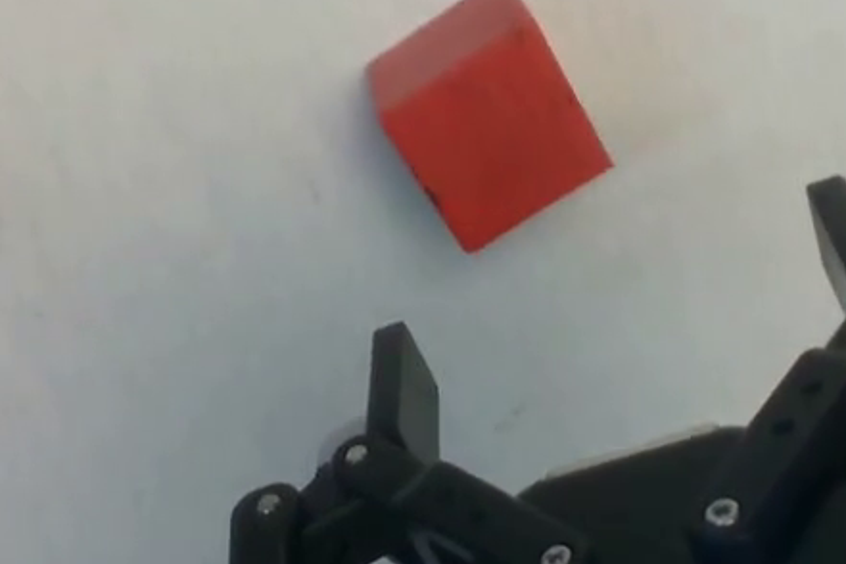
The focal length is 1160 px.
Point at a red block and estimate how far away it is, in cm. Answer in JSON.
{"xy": [480, 114], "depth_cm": 31.7}
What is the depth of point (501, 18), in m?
0.318
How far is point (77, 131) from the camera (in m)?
0.356
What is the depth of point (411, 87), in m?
0.318
